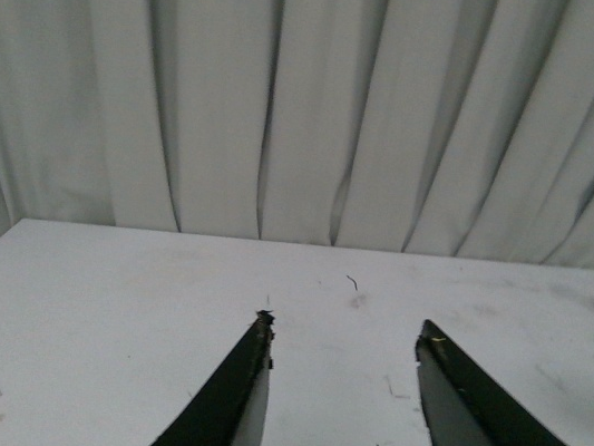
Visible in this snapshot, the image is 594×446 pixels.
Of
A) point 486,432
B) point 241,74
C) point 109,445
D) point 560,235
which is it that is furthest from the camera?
point 560,235

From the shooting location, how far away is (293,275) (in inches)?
24.64

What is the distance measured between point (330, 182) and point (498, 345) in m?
0.30

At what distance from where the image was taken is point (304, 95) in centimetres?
54.4

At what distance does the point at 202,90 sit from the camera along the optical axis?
54.5 centimetres

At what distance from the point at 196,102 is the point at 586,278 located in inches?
25.40

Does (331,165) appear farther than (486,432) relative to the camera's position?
Yes

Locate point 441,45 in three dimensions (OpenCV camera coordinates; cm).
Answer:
(16.5, -20.3, 50.4)

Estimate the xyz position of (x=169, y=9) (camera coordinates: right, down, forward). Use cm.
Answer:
(-14.5, -24.4, 50.5)

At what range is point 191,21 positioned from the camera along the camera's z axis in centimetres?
50.0

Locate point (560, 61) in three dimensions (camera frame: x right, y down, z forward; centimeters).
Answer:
(30.4, -18.6, 50.7)

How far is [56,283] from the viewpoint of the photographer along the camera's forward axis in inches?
22.28

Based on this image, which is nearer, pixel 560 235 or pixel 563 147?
pixel 563 147

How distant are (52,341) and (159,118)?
0.30 metres

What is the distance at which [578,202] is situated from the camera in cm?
62.7

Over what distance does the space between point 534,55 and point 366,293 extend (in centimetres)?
36.2

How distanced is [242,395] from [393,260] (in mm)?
632

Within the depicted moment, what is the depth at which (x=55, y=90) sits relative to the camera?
0.56 meters

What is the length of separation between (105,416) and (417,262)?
18.52 inches

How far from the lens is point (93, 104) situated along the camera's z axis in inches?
22.66

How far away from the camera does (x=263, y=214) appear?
659mm

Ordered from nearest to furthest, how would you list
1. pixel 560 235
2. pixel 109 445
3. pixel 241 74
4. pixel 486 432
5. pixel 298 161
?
1. pixel 486 432
2. pixel 109 445
3. pixel 241 74
4. pixel 298 161
5. pixel 560 235

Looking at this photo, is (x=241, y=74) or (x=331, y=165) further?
(x=331, y=165)
